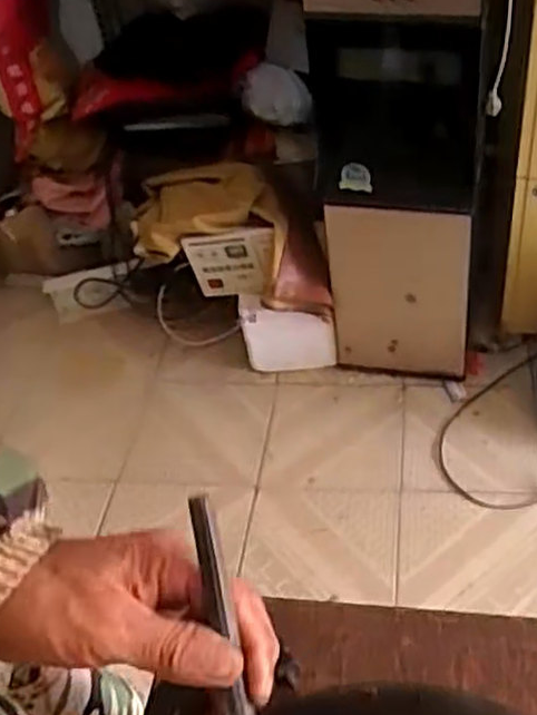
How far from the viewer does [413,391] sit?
181.3cm

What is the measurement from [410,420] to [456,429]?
0.107m

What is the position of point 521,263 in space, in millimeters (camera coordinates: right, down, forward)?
(580, -214, 1745)

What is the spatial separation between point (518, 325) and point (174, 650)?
163.6 cm

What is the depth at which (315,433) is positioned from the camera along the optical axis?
1.781 m

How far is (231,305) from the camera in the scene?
1986 mm

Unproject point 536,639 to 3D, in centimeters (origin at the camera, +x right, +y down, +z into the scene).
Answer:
(18.9, 19.9, 53.4)

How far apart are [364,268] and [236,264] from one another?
0.297 metres

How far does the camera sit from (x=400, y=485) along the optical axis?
1635 mm

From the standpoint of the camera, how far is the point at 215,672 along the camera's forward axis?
0.353 m

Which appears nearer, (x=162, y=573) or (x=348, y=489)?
(x=162, y=573)

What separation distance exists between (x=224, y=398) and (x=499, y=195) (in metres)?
0.788

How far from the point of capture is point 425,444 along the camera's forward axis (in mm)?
1706

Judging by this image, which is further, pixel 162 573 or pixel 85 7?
pixel 85 7

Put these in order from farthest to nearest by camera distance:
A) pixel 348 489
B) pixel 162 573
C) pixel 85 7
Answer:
pixel 85 7 > pixel 348 489 > pixel 162 573

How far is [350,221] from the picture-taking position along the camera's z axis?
5.077 ft

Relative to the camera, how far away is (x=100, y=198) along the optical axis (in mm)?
2029

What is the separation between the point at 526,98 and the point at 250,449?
94.5 centimetres

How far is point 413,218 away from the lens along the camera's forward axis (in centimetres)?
149.6

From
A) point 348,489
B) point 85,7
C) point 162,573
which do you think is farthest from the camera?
point 85,7

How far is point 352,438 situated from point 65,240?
0.921 metres

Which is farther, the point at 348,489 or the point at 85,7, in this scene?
the point at 85,7

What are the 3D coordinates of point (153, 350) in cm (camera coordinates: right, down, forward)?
(-29.0, -1.8, 209.7)
